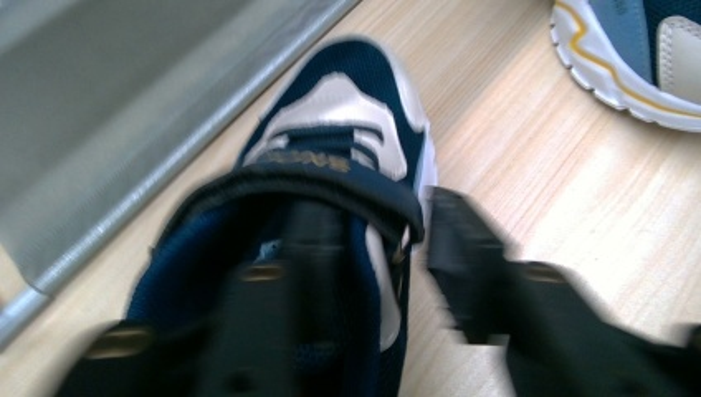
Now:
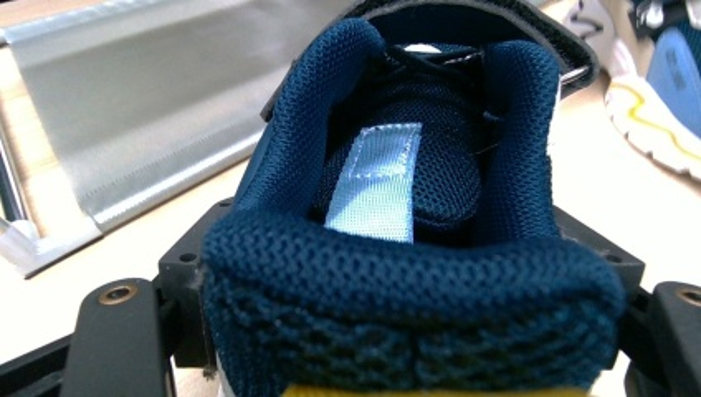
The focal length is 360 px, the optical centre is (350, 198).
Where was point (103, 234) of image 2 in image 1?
[50, 296]
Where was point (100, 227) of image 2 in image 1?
[43, 294]
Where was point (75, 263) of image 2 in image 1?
[33, 331]
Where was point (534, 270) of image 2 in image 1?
out of view
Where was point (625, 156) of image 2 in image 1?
[566, 96]
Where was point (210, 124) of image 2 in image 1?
[125, 149]
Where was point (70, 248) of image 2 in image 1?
[23, 320]
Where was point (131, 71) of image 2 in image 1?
[29, 94]
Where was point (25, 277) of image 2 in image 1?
out of view
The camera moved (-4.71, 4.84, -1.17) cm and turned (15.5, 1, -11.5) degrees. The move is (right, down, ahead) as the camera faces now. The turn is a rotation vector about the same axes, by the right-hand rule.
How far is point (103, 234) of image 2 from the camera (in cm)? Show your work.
Same point in image 1: (50, 296)
Lens distortion: small
With the camera's turn undone = (50, 296) rotated by (-15.5, -1, 11.5) degrees = (-16, 340)
Parallax in x = -16 - 103 = -119 px
Pixels from centre = -16 - 350 = -366 px
Depth = (focal length · move right - pixels from centre · move ahead) / parallax = (360 · (-4.71) - (-366) · (-1.17)) / (-119) = (-1695.6 - 428.22) / (-119) = -2123.82 / (-119) = 17.8 cm
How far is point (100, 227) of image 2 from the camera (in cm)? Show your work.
Same point in image 1: (43, 294)
Lens distortion: small
With the camera's turn undone = (43, 294) rotated by (-15.5, -1, 11.5) degrees = (-22, 336)
Parallax in x = -22 - 100 = -122 px
Pixels from centre = -22 - 350 = -372 px
Depth = (focal length · move right - pixels from centre · move ahead) / parallax = (360 · (-4.71) - (-372) · (-1.17)) / (-122) = (-1695.6 - 435.24) / (-122) = -2130.84 / (-122) = 17.5 cm
